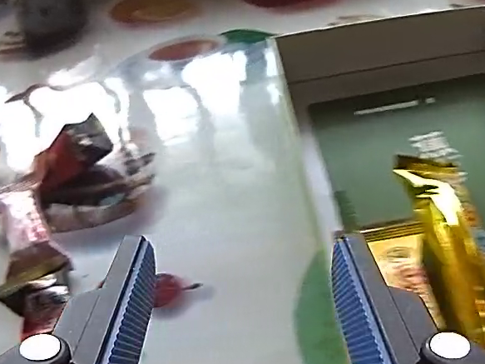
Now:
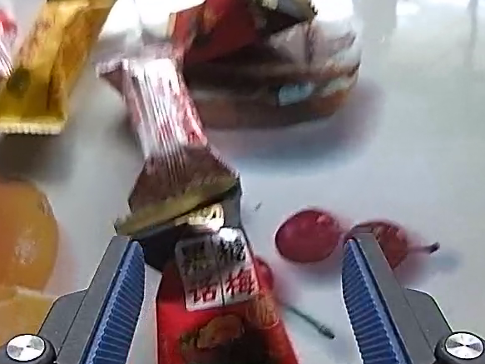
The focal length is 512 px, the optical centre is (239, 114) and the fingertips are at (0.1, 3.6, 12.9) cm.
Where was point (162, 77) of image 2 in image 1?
[21, 202]
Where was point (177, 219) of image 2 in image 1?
[26, 283]
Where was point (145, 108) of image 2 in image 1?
[10, 223]
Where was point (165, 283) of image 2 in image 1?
[31, 322]
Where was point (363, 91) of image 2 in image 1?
[157, 191]
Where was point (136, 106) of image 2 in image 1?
[6, 223]
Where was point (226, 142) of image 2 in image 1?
[66, 238]
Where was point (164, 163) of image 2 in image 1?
[22, 255]
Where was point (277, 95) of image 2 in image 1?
[99, 203]
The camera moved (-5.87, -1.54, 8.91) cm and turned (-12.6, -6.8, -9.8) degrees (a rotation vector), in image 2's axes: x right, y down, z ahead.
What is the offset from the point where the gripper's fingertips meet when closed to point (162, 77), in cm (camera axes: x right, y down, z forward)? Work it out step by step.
In image 1: (21, 202)
Lens distortion: too large to triangulate
Depth by eye ~ 17.5 cm
Right of the camera = (x - centre x) * depth / focal length = (162 - 239) * 17.5 / 512 = -2.6 cm
Down from the camera = (y - centre y) * depth / focal length = (77 - 114) * 17.5 / 512 = -1.3 cm
Offset = (right, down, depth) - fingertips = (-2.6, -1.3, 17.5) - (0.1, 3.6, 12.9) = (-2.7, -4.9, 4.6) cm
Between the fingers? no
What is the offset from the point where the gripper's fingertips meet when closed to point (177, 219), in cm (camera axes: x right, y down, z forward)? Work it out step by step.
In image 1: (26, 283)
Lens distortion: too large to triangulate
Depth by eye ~ 13.5 cm
Right of the camera = (x - centre x) * depth / focal length = (177 - 239) * 13.5 / 512 = -1.6 cm
Down from the camera = (y - centre y) * depth / focal length = (219 - 114) * 13.5 / 512 = 2.8 cm
Offset = (right, down, depth) - fingertips = (-1.6, 2.8, 13.5) - (0.1, 3.6, 12.9) = (-1.7, -0.8, 0.6) cm
Between the fingers? maybe
